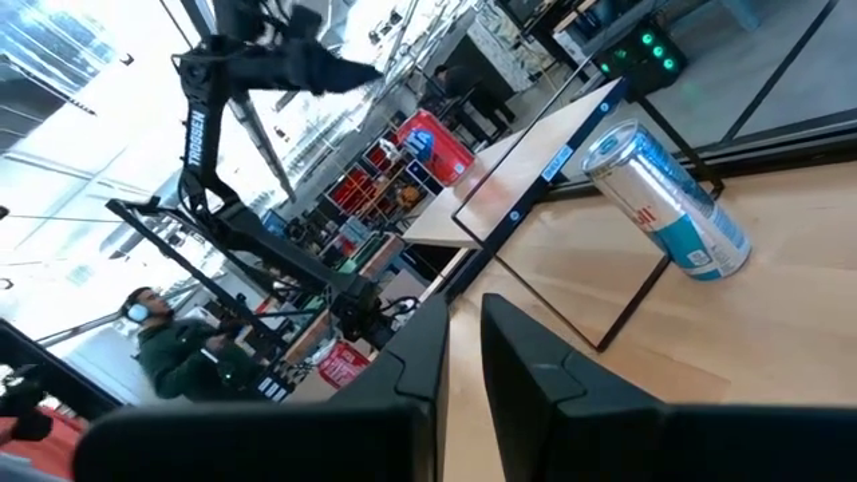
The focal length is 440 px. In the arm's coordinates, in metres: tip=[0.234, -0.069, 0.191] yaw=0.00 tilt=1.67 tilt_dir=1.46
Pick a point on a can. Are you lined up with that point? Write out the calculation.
Can: at (638, 174)
Where the gripper would land if lowered straight down: below the picture
Offset right in the picture ≈ 0.112 m
Offset up in the picture ≈ 0.206 m
Picture right, in the arm's axes = (cos(yaw), sin(yaw)) = (cos(0.00), sin(0.00)) = (1.000, 0.000)
Picture up, in the arm's axes = (-sin(yaw), cos(yaw)) = (0.000, 1.000)
Move = offset right × picture right + offset up × picture up = 0.112 × (1.000, 0.000) + 0.206 × (0.000, 1.000) = (0.112, 0.206) m
Target = tip + move = (0.234, -0.069) + (0.112, 0.206) = (0.346, 0.137) m
Distance to move = √(0.112² + 0.206²) = 0.234 m
Lined up (within 0.02 m)? 0.234 ≥ 0.02, so no
